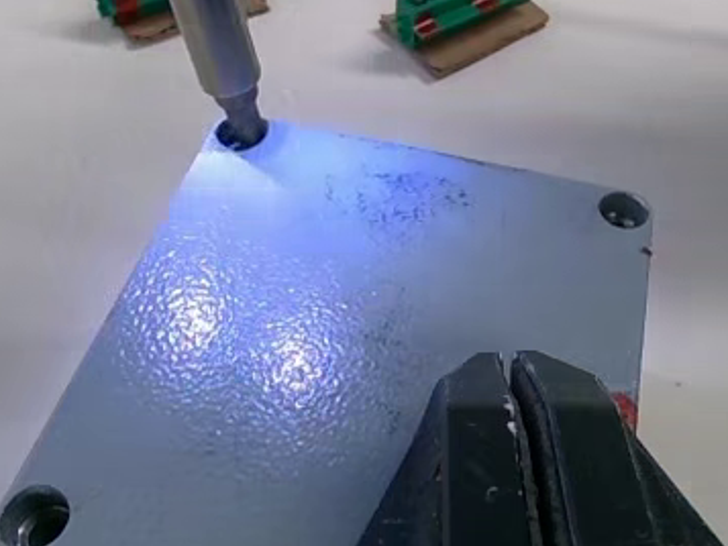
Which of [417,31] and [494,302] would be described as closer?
[494,302]

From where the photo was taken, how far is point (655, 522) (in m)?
0.064

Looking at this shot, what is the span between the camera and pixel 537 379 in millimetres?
92

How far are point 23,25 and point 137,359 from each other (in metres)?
0.173

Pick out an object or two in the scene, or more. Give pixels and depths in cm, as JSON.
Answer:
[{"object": "flat grey lid", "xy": [329, 339], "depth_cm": 10.7}]

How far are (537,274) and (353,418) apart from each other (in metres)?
0.035

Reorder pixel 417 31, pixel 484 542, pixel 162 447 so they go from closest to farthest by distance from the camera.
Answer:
1. pixel 484 542
2. pixel 162 447
3. pixel 417 31

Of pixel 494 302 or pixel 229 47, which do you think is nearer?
pixel 494 302

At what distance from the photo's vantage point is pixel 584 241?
0.117m

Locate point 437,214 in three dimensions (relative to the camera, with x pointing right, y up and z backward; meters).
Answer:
(0.011, 0.009, -0.120)

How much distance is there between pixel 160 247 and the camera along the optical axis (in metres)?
0.117

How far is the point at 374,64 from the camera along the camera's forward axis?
0.231 meters

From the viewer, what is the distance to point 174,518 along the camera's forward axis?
9.1cm

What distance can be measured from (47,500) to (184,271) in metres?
0.035

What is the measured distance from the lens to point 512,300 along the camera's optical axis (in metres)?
0.110

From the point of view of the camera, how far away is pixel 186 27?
13.6cm

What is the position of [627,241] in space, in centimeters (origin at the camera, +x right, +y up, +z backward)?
(3.9, 0.5, -11.7)

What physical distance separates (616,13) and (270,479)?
20.7 cm
